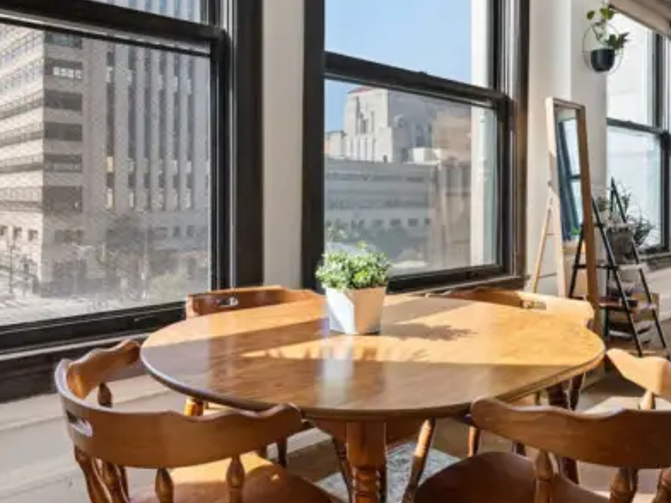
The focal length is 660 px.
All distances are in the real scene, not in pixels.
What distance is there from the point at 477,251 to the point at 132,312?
238 centimetres

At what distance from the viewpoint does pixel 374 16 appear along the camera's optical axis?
3252 mm

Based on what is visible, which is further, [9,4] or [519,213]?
[519,213]

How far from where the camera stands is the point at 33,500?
6.67ft

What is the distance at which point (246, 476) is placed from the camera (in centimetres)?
156

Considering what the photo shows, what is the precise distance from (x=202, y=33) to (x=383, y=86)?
113 cm

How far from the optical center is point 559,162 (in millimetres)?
4124

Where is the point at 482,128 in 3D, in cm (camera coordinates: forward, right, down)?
(407, 87, -75)

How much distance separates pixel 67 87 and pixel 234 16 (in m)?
0.74

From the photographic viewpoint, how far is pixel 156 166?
7.89ft

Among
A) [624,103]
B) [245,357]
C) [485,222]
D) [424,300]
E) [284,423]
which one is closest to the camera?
[284,423]

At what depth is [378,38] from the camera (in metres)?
3.27

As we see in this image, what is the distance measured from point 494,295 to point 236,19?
1436 mm

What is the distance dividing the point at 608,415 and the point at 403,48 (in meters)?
2.66

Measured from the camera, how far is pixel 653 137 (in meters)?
6.34

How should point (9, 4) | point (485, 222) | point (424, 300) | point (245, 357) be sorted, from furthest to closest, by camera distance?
point (485, 222), point (424, 300), point (9, 4), point (245, 357)

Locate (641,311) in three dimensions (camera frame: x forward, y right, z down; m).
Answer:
(4.61, 1.96, 0.37)

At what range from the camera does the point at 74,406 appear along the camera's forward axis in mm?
1108

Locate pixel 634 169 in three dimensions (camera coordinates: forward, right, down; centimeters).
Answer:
(609, 258, -74)

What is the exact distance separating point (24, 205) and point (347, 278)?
1103 millimetres

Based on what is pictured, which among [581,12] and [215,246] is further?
[581,12]

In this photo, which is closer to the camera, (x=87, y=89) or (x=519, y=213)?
(x=87, y=89)

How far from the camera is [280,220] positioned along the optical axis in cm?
275
